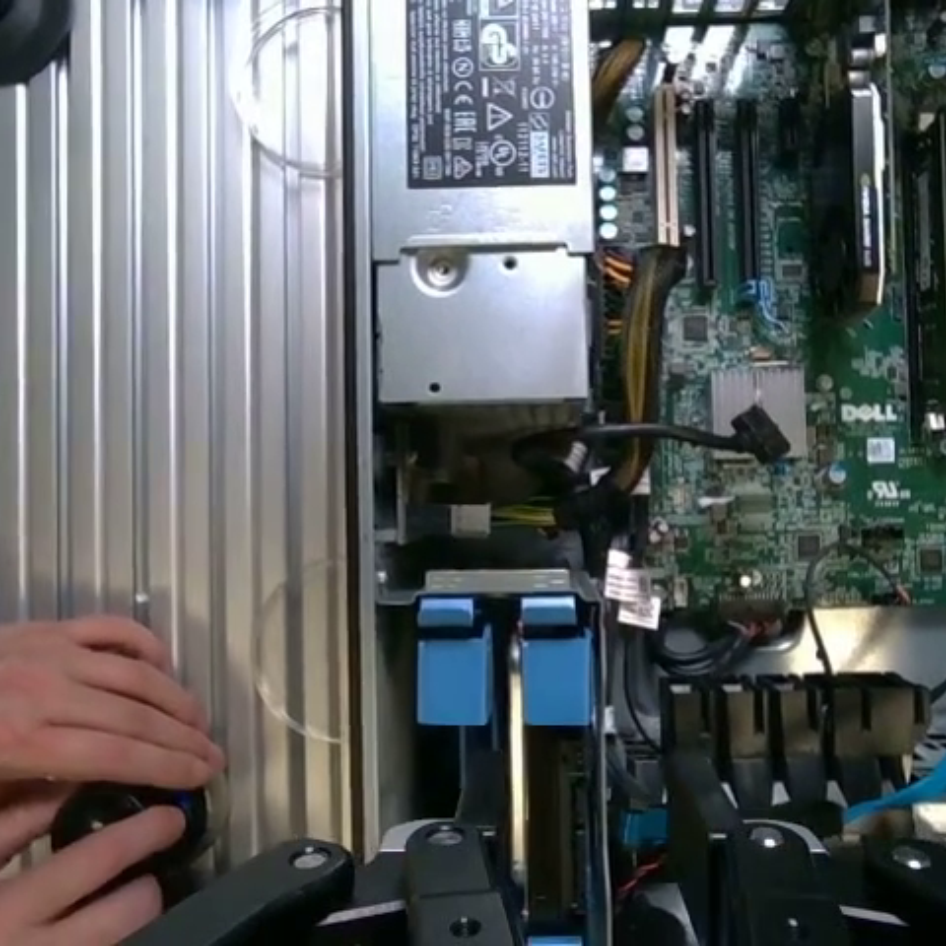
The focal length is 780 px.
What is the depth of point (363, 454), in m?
0.227
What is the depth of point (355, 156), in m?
0.228
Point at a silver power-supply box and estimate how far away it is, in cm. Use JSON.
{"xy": [481, 176], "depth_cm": 23.0}
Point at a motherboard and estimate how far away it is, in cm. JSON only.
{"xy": [941, 330], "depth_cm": 34.9}
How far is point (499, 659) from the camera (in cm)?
25.1
